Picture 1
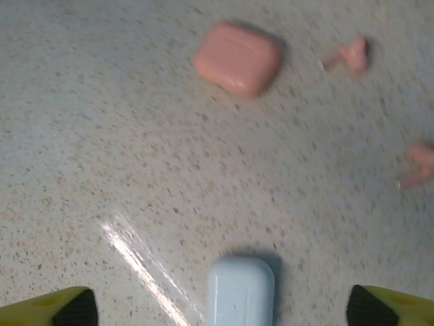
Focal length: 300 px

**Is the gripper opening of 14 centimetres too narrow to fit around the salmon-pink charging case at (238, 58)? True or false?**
False

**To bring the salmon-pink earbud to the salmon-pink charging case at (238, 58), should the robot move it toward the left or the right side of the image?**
Left

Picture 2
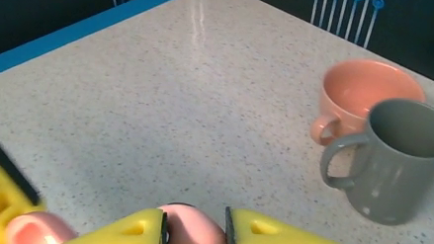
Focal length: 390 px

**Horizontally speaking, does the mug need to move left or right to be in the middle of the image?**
Left

